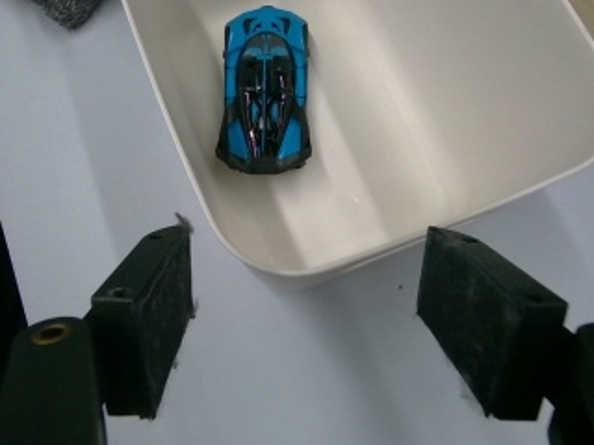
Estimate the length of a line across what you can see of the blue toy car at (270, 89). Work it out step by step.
Physical span ≈ 6.1 cm
Edge pixels: (225, 89), (307, 89)
Span in pixels = 307 − 225 = 82 px
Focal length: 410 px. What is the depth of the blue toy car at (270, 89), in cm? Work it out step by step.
Distance from the camera = focal length × physical span ÷ span in pixels = 410 × 6.1 ÷ 82 = 30.5 cm
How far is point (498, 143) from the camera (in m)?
0.261
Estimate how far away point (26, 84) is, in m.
0.345
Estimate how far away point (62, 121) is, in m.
0.335
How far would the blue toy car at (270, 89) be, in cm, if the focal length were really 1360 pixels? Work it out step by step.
Distance from the camera = focal length × physical span ÷ span in pixels = 1360 × 6.1 ÷ 82 = 101.2 cm
